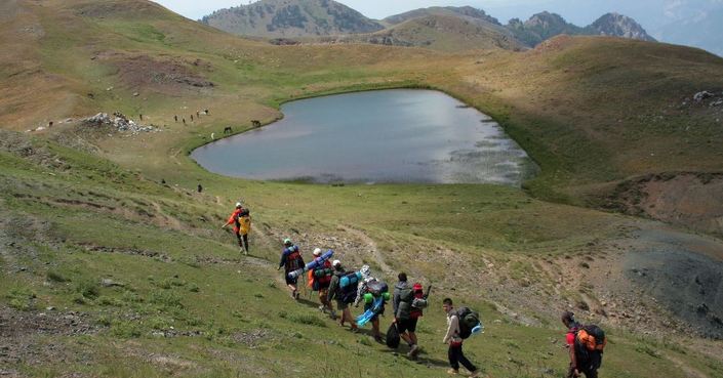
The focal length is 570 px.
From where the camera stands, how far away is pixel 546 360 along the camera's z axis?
2422cm

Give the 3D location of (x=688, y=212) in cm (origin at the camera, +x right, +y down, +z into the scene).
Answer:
(3205, 231, 5591)

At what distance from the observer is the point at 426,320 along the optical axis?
27531mm

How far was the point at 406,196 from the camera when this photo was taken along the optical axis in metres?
61.6

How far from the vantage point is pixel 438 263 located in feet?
125

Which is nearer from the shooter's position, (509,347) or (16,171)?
(509,347)

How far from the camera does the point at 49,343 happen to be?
15.0 meters

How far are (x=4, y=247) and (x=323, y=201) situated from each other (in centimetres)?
3847

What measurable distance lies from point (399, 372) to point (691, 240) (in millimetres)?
37239

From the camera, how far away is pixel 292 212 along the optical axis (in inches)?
1961

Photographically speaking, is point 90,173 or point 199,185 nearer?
point 90,173

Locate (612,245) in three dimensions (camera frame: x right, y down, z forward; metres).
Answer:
(19.42, 4.36, 44.09)

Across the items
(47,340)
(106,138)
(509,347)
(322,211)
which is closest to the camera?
(47,340)

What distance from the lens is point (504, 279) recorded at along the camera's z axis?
1485 inches

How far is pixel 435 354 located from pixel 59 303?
13.0 meters

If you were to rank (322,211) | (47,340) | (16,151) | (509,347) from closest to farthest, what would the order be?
(47,340), (509,347), (16,151), (322,211)

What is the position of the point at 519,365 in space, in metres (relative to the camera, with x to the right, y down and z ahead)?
(6.18, 6.90, 22.31)

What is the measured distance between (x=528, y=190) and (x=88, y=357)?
55822 mm

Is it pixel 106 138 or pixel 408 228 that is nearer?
pixel 408 228

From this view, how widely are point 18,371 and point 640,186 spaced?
62391 millimetres

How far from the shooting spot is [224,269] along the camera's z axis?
91.6 ft

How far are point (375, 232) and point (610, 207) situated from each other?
29.9 meters

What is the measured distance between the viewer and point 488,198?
195ft
